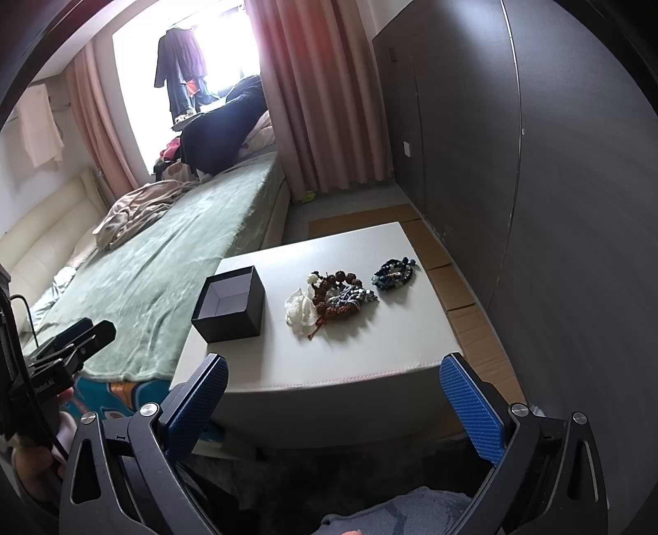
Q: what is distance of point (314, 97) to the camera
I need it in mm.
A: I'd estimate 1363 mm.
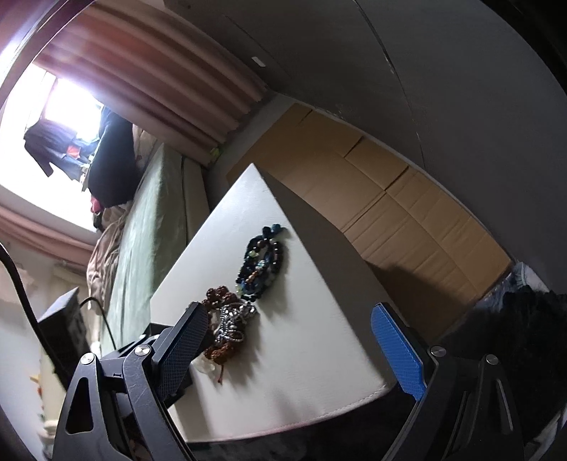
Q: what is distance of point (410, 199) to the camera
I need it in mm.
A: I'd estimate 586 mm.
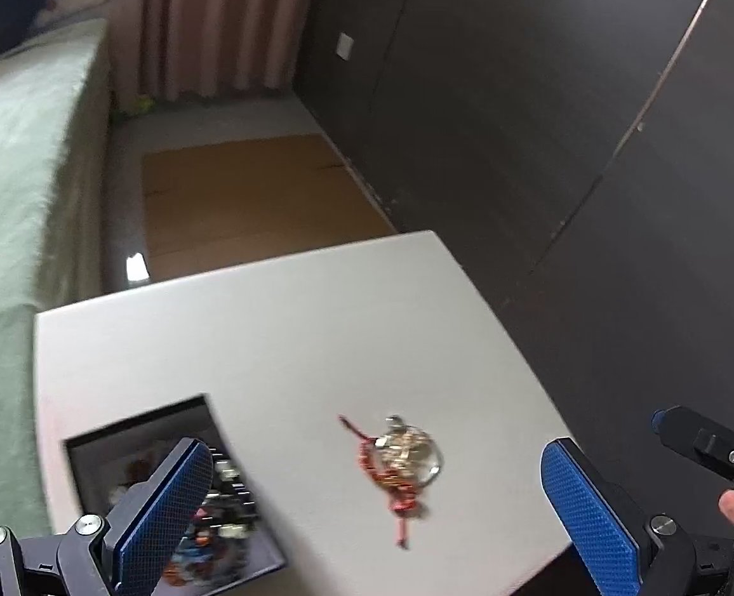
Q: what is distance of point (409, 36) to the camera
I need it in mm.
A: I'd estimate 884 mm.
